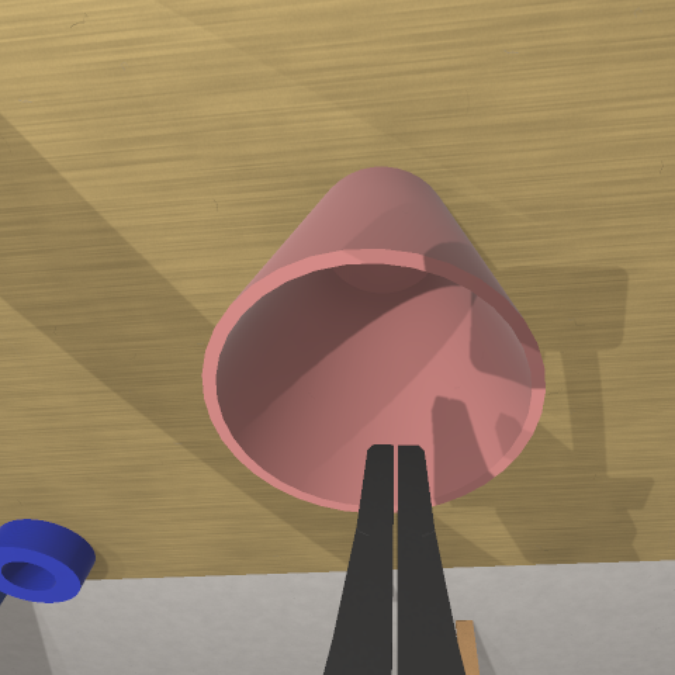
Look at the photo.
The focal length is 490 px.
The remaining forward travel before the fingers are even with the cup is 8 cm.
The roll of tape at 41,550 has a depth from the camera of 29 cm.
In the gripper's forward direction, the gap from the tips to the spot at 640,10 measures 12 cm.
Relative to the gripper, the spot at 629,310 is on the right.
